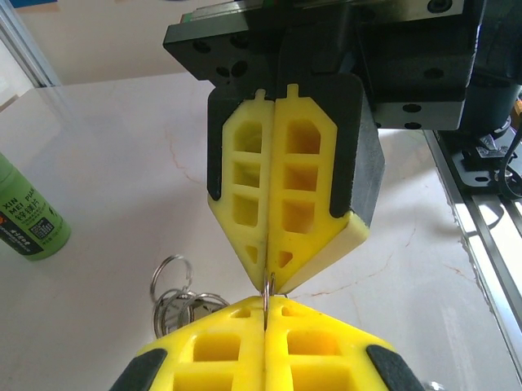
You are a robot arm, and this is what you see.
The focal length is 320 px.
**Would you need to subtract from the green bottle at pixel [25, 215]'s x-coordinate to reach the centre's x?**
No.

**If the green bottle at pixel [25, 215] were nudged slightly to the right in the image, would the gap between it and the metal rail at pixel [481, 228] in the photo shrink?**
Yes.

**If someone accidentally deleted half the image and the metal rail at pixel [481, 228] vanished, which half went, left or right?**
Right.

